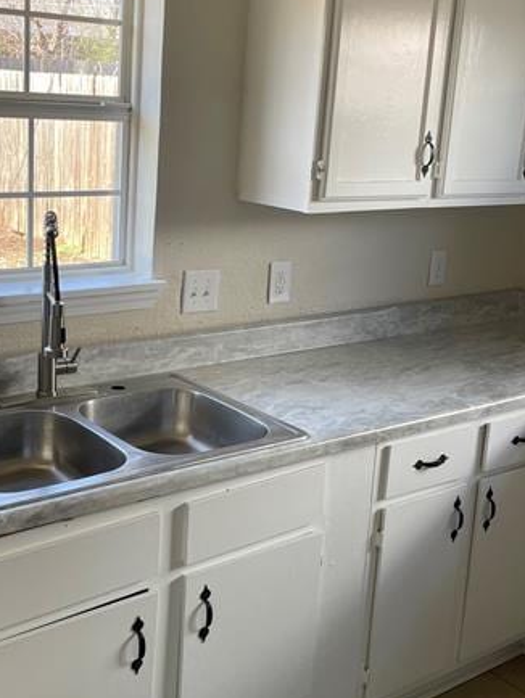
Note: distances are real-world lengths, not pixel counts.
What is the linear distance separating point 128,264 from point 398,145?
30.7 inches

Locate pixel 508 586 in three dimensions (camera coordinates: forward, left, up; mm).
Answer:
(2763, -700, -679)

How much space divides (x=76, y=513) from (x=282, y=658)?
75cm

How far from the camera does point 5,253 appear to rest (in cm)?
226

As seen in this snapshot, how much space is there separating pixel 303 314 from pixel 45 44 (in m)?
1.08

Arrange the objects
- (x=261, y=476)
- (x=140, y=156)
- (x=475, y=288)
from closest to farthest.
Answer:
(x=261, y=476), (x=140, y=156), (x=475, y=288)

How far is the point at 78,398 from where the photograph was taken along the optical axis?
2198 millimetres

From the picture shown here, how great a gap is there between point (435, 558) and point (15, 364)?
1.20 meters

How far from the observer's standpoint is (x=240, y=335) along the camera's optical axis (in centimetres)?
261

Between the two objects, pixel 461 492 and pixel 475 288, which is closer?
pixel 461 492

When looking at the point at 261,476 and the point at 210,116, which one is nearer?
the point at 261,476

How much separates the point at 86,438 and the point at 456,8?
148 cm

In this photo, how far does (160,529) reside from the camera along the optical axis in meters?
1.87

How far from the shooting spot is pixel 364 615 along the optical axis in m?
2.38

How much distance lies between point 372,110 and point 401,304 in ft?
2.74

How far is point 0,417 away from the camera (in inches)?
81.3

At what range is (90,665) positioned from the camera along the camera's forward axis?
1.83 metres

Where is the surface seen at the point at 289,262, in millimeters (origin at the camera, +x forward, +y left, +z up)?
(2705, -76, 250)

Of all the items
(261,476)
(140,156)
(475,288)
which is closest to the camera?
(261,476)

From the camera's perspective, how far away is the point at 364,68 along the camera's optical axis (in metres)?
2.31

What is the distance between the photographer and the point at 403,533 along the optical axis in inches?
94.2

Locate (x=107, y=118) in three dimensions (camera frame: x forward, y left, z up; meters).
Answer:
(2.33, 0.40, 0.59)

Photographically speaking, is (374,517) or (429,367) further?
(429,367)
